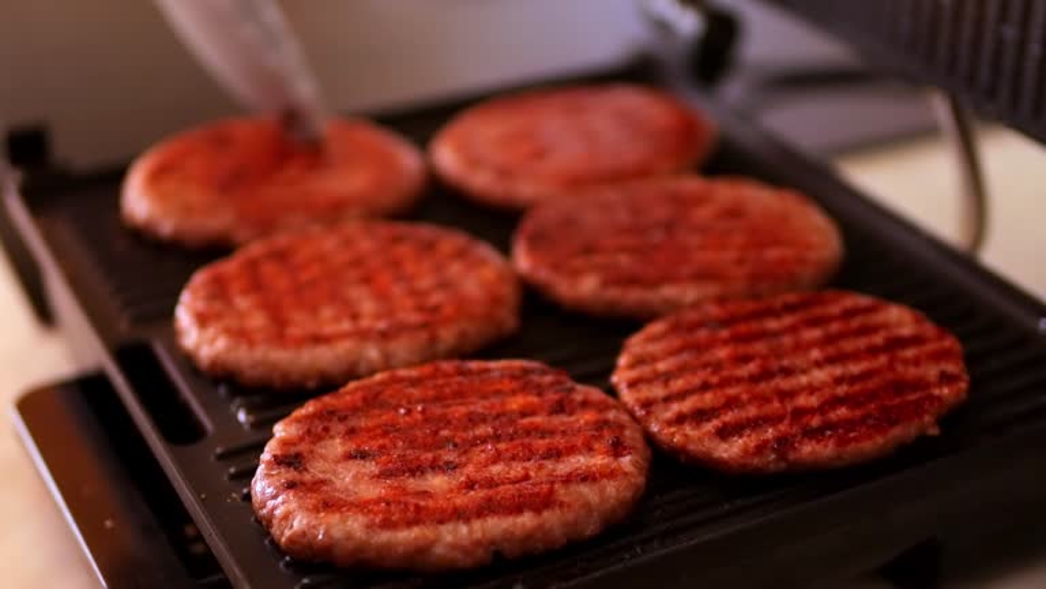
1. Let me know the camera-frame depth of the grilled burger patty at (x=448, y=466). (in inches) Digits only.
20.7
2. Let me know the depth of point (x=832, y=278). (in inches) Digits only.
25.1
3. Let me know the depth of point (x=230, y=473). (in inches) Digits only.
21.5
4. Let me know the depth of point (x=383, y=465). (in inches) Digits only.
20.7
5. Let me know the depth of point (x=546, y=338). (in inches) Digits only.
24.3
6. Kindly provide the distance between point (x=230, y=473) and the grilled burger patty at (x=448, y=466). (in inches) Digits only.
2.5
